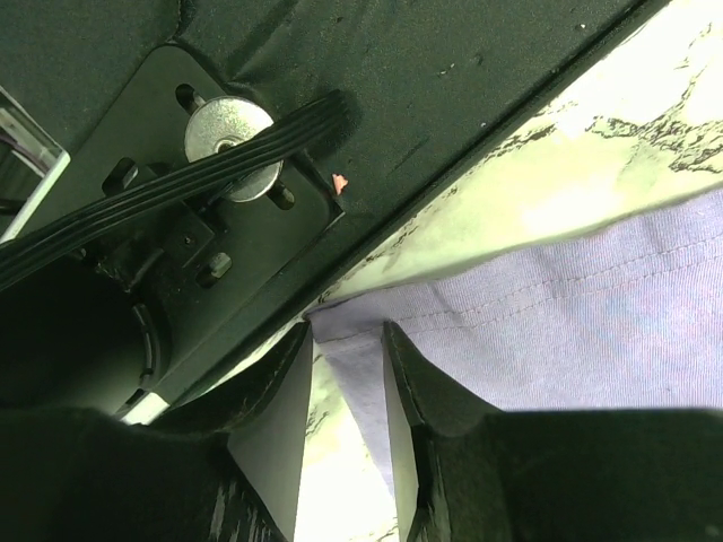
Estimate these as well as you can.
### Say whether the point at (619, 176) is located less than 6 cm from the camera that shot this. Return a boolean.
False

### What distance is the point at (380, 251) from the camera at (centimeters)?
~14.3 cm.

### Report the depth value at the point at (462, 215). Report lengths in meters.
~0.134 m.

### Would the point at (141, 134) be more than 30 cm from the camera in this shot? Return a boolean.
False

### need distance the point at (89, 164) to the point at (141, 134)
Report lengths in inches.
~0.8 in.

